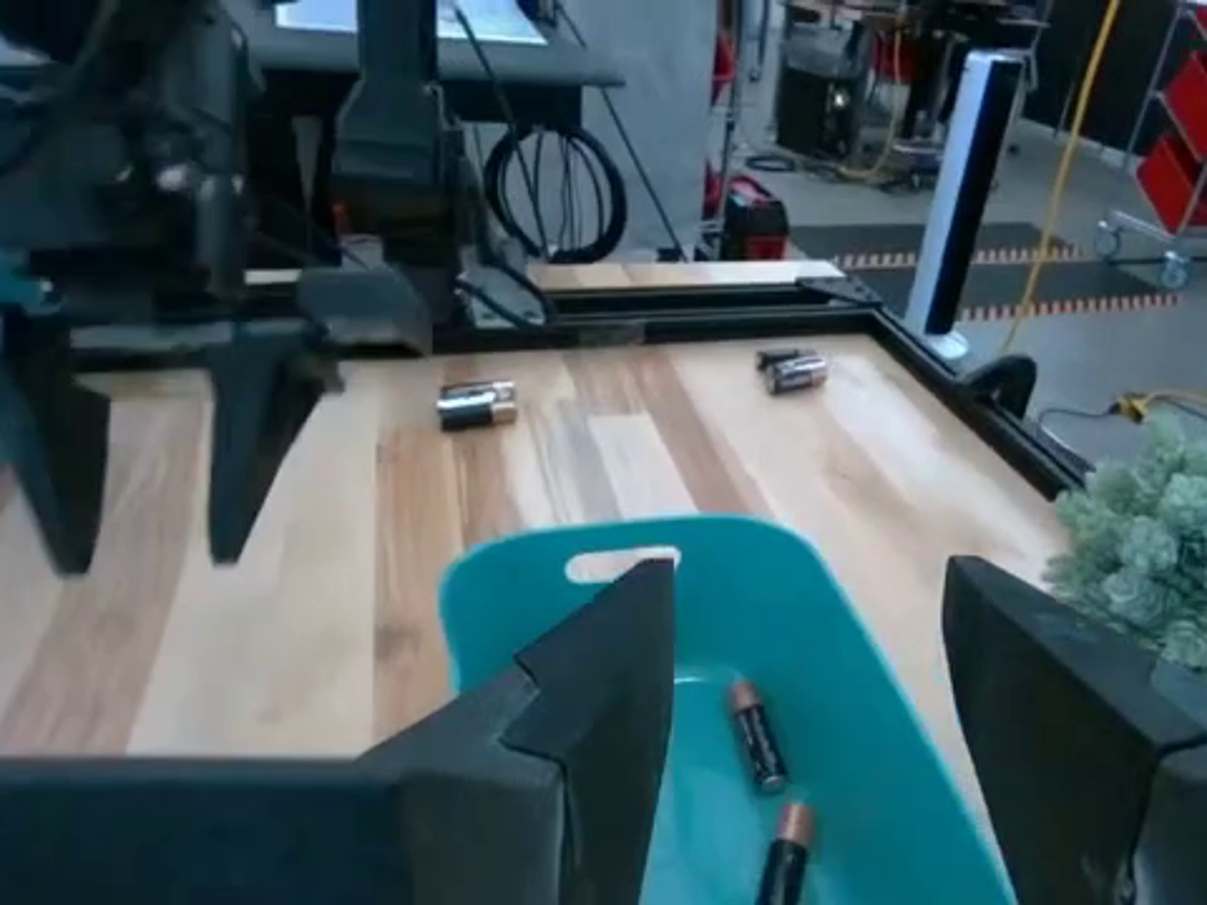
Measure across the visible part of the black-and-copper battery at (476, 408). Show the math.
Actual size ≈ 4.8 cm
Endpoints: (438, 413), (515, 404)
Size in the image = √((515 - 438)² + (413 - 404)²) = 78 px
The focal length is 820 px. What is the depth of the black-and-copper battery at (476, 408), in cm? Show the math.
Depth = focal length × actual size / size in the image = 820 × 4.8 / 78 = 50.5 cm
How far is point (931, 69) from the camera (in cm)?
447.1
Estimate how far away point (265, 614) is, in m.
0.373
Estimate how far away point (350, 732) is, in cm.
32.5
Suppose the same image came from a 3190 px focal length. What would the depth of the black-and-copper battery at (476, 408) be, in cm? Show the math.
Depth = focal length × actual size / size in the image = 3190 × 4.8 / 78 = 196.3 cm
